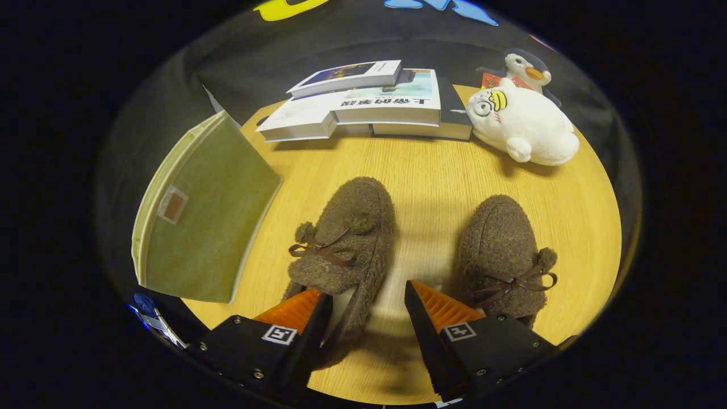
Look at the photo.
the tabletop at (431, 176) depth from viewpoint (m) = 0.243
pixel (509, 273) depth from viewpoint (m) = 0.106
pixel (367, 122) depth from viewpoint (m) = 0.260
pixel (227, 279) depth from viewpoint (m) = 0.205
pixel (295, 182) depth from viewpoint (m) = 0.290
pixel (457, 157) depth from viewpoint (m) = 0.252
